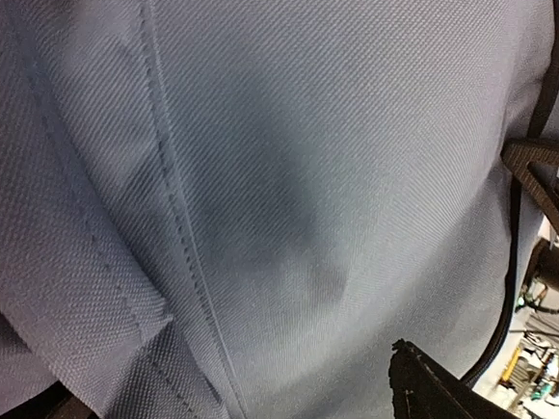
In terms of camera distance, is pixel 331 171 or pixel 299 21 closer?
pixel 299 21

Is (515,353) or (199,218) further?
(515,353)

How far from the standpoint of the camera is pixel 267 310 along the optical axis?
0.375ft

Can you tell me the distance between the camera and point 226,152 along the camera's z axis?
0.087 meters

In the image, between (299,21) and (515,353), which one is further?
(515,353)

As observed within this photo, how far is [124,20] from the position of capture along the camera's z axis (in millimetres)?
62

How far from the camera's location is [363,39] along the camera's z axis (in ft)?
0.287

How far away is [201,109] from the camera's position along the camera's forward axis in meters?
0.080

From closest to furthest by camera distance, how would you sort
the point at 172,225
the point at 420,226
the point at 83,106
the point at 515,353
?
the point at 83,106, the point at 172,225, the point at 420,226, the point at 515,353

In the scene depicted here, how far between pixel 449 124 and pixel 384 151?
35 millimetres

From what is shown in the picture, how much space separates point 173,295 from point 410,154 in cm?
9.5

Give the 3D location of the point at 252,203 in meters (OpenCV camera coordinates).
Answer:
(-0.008, -0.002, 0.096)

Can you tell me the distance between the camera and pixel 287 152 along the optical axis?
95 mm

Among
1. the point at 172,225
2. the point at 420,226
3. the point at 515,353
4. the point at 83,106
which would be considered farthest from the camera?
the point at 515,353

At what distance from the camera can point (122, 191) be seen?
76 mm

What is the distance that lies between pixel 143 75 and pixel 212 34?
0.067 feet

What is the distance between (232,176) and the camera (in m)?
0.091

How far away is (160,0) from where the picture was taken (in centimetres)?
6.4

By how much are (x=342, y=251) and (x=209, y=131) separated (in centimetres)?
6.5

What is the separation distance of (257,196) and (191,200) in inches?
0.78

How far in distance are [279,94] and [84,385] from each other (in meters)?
0.092

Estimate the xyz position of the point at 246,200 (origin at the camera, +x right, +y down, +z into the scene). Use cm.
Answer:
(-1.0, -0.3, 9.5)

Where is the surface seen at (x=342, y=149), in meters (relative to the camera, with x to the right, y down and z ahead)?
(0.020, -0.019, 0.101)
